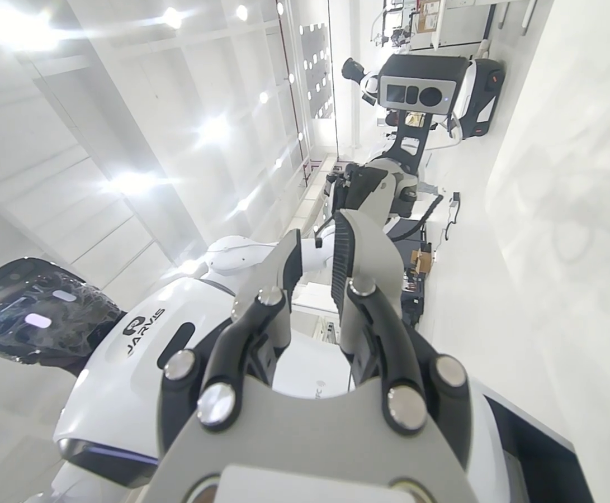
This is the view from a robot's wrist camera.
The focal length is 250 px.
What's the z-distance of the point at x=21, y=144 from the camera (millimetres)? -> It's 2742 mm away.
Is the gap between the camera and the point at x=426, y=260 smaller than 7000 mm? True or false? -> True
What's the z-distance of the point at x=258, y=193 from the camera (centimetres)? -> 556.1 cm.
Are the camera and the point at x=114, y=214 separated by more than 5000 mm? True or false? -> False
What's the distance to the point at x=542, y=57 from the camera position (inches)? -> 12.5 in, roughly.
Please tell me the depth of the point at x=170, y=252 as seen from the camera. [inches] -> 174.7 in, roughly.
